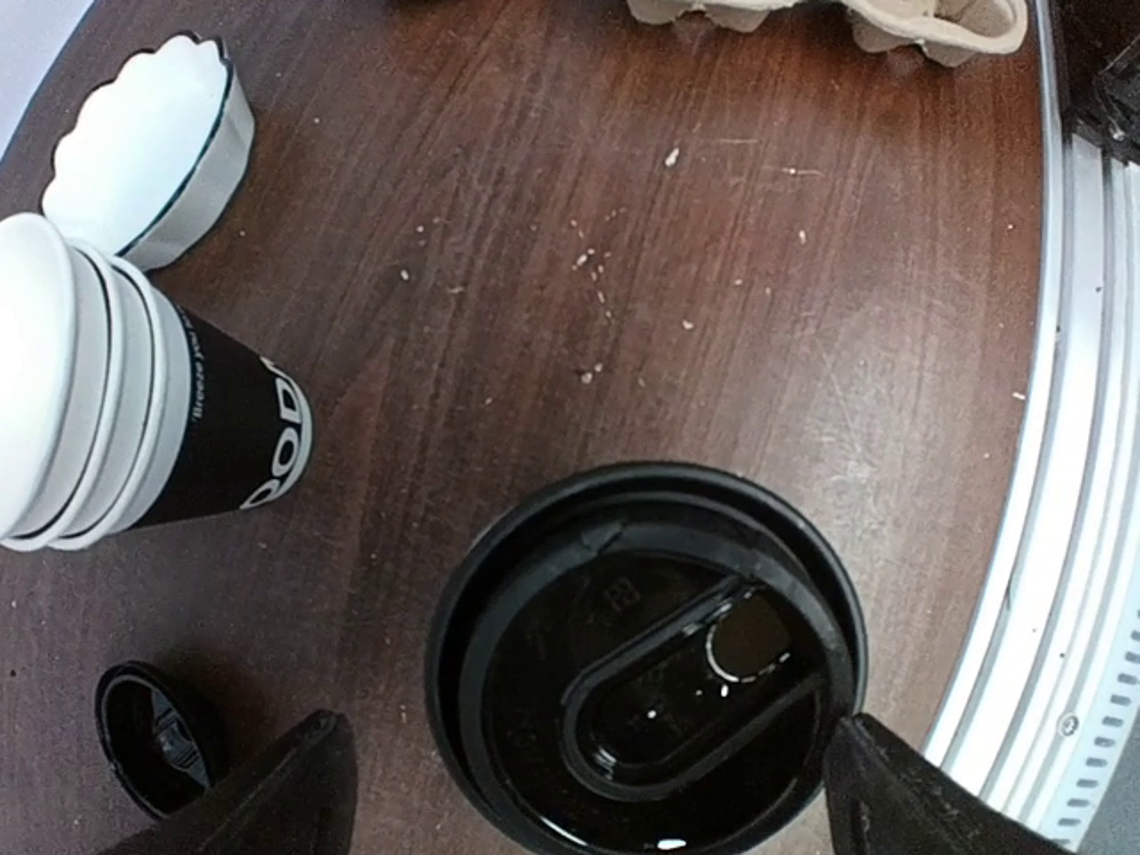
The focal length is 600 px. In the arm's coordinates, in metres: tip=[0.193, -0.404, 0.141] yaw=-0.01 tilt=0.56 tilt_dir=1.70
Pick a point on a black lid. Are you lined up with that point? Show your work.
Black lid: at (647, 659)
Spot straight below the gripper: (596, 744)
Gap right in the image ≈ 0.009 m
Gap up in the image ≈ 0.016 m
Image right, in the arm's axes = (cos(yaw), sin(yaw)) = (cos(-0.01), sin(-0.01)) = (1.000, -0.010)
Image up, in the arm's axes = (-sin(yaw), cos(yaw)) = (0.010, 1.000)
Move = gap right × image right + gap up × image up = 0.009 × (1.000, -0.010) + 0.016 × (0.010, 1.000) = (0.009, 0.016) m
New position = tip + move = (0.193, -0.404) + (0.009, 0.016) = (0.202, -0.388) m
Length of the move = √(0.009² + 0.016²) = 0.018 m
Lined up (within 0.02 m)? 0.018 < 0.02, so yes
